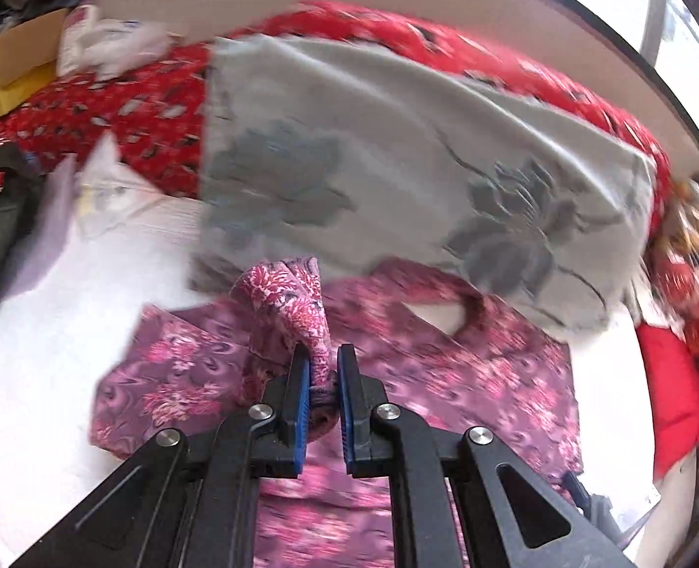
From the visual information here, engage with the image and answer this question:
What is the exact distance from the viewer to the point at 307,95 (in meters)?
0.254

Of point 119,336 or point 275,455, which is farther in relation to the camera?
point 119,336

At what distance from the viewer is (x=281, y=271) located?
131 millimetres

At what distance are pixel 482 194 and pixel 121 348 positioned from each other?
42.5cm

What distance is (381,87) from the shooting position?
24.8cm

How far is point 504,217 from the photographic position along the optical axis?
11.44 inches

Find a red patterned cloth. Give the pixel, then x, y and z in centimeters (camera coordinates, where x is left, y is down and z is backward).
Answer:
[117,121], at (38.2, -27.3, -33.7)

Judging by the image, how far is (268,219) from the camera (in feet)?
0.967

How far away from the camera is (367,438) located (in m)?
0.069

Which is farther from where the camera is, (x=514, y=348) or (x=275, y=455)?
(x=514, y=348)

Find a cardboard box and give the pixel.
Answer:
(10,67)

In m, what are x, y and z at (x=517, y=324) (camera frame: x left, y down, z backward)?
(-0.206, 0.050, -0.328)

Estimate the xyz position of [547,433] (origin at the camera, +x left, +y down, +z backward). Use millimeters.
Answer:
(-225, 167, -253)

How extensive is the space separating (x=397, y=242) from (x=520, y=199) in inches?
5.83

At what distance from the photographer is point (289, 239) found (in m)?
0.297

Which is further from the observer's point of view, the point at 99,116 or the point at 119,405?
the point at 99,116

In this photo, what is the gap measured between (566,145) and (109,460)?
596mm

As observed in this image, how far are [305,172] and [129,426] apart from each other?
302 millimetres

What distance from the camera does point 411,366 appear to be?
0.286m
